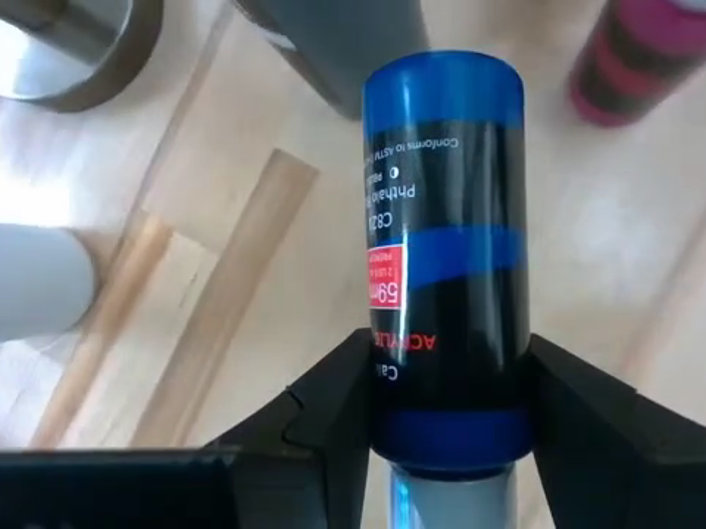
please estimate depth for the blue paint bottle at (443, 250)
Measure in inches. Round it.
about 3 inches

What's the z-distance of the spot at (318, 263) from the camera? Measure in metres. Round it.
about 0.20 metres

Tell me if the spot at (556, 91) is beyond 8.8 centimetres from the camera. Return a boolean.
true

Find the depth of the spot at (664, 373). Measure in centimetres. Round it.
about 17 centimetres

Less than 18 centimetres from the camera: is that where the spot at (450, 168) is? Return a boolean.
true

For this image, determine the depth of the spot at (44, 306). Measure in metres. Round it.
about 0.21 metres

